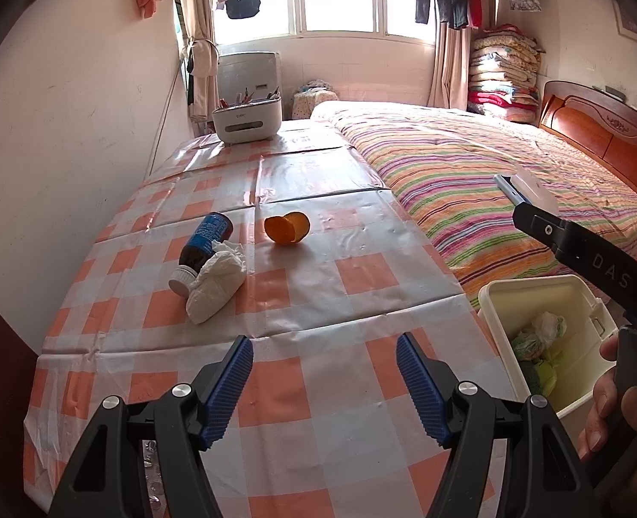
**Question:** Which of the orange peel at pixel (287,229) and the white organiser box at pixel (246,121) is the camera farther from?
**Answer:** white organiser box

**Question:** Which of the crumpled white tissue at pixel (218,284) and point (383,143) is the camera farther from?
**Answer:** point (383,143)

**Question:** Which of point (204,68) and the cream trash bin at pixel (518,334) is the camera farther from?
**Answer:** point (204,68)

